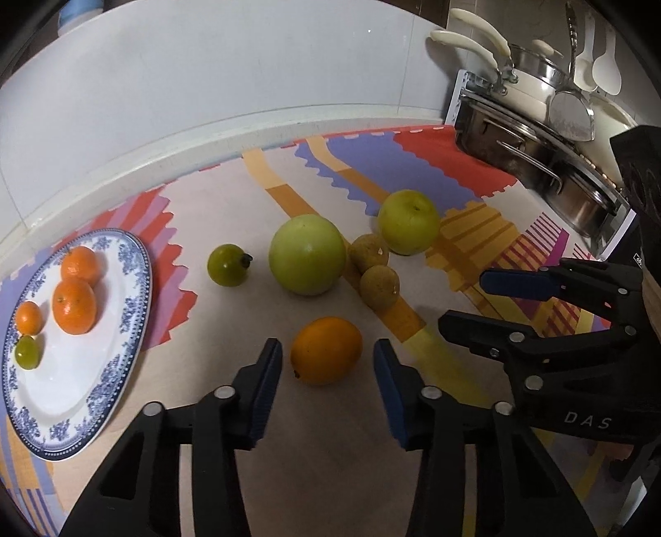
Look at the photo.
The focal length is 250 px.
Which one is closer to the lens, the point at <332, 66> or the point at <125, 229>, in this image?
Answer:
point at <125, 229>
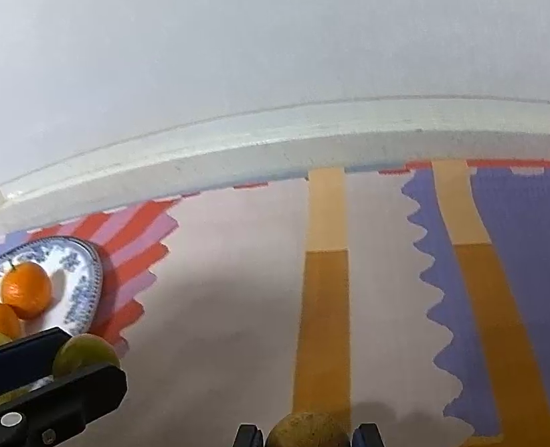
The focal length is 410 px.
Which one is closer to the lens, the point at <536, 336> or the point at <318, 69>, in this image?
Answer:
point at <536, 336>
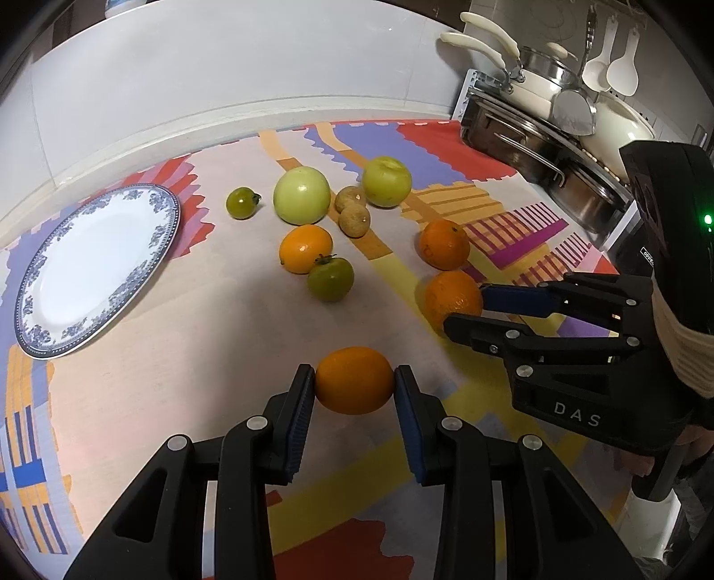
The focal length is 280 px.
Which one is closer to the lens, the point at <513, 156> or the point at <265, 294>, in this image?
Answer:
point at <265, 294>
